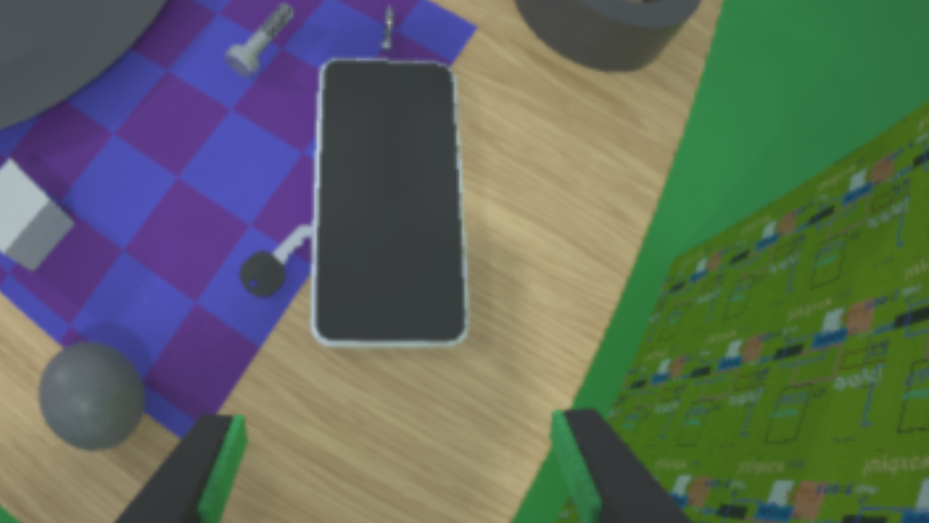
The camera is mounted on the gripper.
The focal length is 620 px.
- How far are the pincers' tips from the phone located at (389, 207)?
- 185 millimetres from the fingertips.
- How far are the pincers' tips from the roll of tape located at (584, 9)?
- 261 millimetres from the fingertips.
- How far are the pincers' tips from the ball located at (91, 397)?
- 158 millimetres from the fingertips.
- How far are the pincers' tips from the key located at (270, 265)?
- 180 millimetres from the fingertips.
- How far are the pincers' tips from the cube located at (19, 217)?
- 220 millimetres from the fingertips.
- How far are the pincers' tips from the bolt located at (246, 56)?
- 236 millimetres from the fingertips.
